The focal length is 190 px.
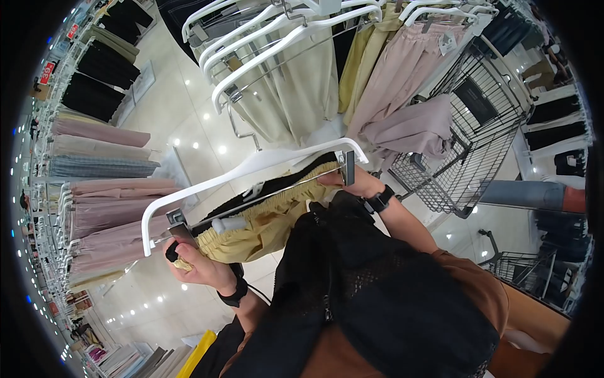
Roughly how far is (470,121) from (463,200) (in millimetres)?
530

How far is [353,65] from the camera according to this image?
25.85 inches

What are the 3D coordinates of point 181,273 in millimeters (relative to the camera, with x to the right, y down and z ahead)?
(-162, 108, 196)

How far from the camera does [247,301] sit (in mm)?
297

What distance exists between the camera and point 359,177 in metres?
0.362

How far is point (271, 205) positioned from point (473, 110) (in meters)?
1.155

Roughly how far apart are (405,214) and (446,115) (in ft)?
1.597

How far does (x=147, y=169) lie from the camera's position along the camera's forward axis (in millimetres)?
1086

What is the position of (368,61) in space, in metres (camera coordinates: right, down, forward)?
(0.198, -0.410, 0.493)

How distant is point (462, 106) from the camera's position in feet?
2.476

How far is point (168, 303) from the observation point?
5.915ft

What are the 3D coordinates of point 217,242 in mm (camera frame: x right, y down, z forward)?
(-117, 68, 230)

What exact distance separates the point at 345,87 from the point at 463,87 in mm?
674

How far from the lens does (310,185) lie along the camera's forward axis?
326mm

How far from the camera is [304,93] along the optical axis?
0.725m

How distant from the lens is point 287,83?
61.6 cm
